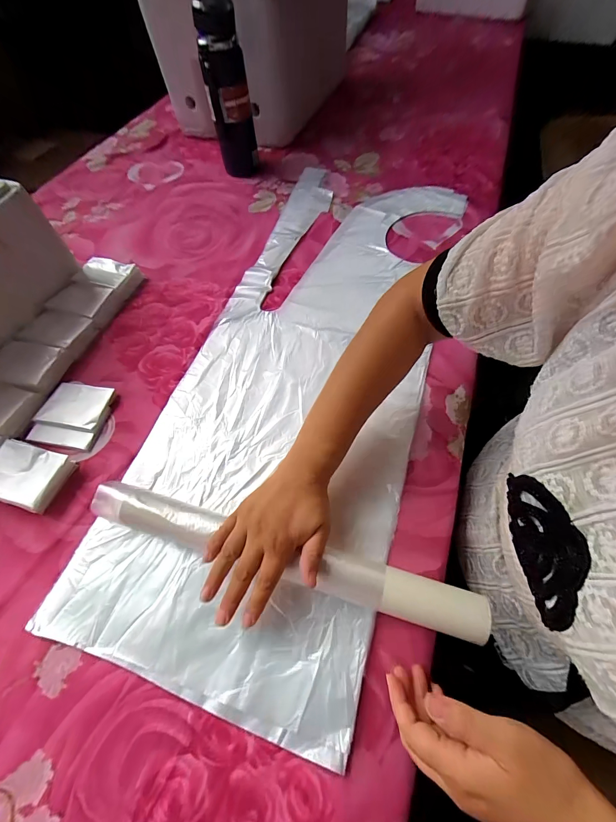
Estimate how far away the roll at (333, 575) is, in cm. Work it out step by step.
Edges: (95, 493), (490, 623)
Physical size: about 41.0 cm
Size in the image = sqrt((490 - 95)^2 + (623 - 493)^2) = 416 px
Focal length: about 330 px
Depth = focal length * physical size / size in the image = 330 * 41.0 / 416 = 32.5 cm
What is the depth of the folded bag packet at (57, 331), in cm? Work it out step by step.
Edges: (17, 338), (98, 330)
Physical size: about 12.0 cm
Size in the image = sqrt((98 - 17)^2 + (338 - 330)^2) = 81 px
Depth = focal length * physical size / size in the image = 330 * 12.0 / 81 = 48.9 cm
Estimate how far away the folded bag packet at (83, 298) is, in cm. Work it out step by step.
Edges: (45, 306), (113, 290)
Physical size: about 11.1 cm
Size in the image = sqrt((113 - 45)^2 + (306 - 290)^2) = 70 px
Depth = focal length * physical size / size in the image = 330 * 11.1 / 70 = 52.3 cm
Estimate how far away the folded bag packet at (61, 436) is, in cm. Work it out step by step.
Edges: (28, 432), (94, 444)
Physical size: about 8.4 cm
Size in the image = sqrt((94 - 28)^2 + (444 - 432)^2) = 67 px
Depth = focal length * physical size / size in the image = 330 * 8.4 / 67 = 41.4 cm
